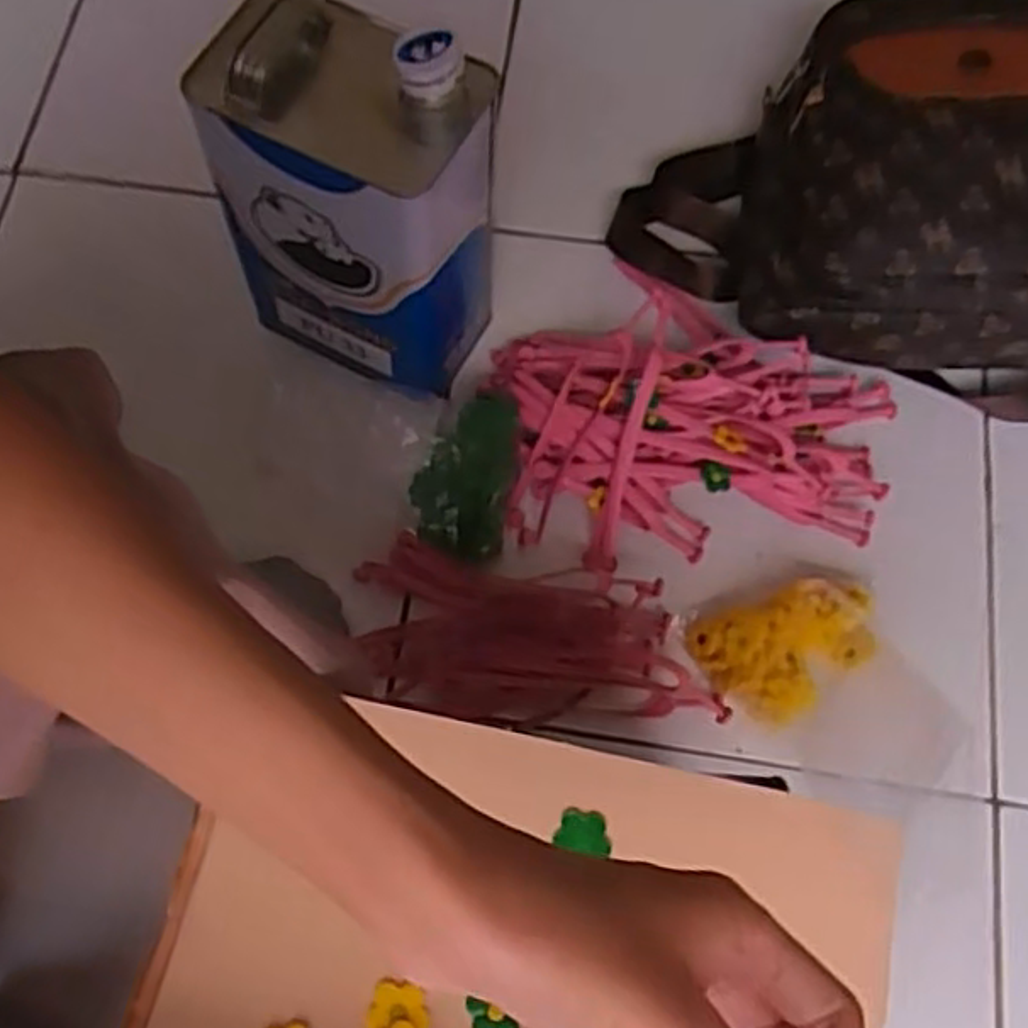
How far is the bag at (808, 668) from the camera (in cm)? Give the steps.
Endpoints: (773, 580), (925, 789)
Actual size ≈ 17.0 cm
Size in the image = sqrt((925 - 773)^2 + (789 - 580)^2) = 258 px
Focal length ≈ 1030 px
Depth = focal length * actual size / size in the image = 1030 * 17.0 / 258 = 67.9 cm
